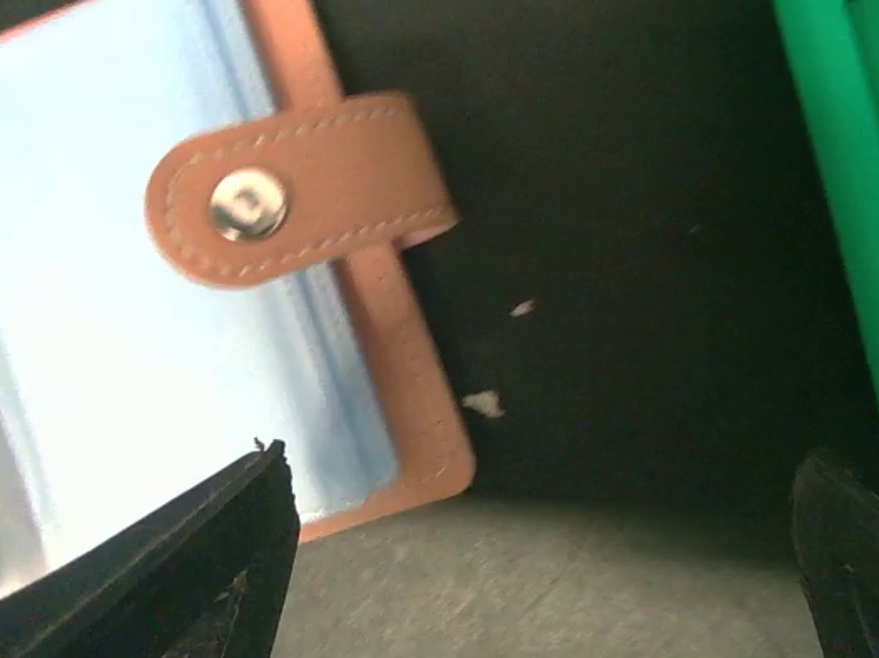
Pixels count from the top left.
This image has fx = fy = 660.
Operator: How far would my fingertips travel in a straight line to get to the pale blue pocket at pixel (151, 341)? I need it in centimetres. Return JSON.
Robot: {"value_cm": 7.2}
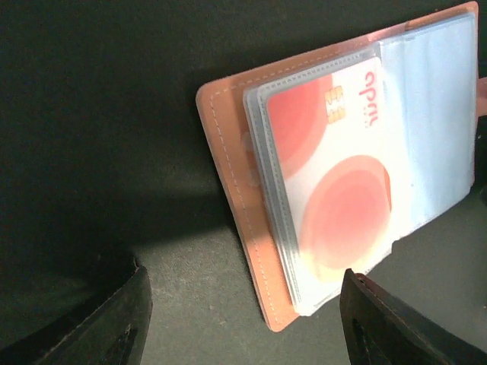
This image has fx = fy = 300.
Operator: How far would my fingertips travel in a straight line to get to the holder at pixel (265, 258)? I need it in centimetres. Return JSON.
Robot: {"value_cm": 1.8}
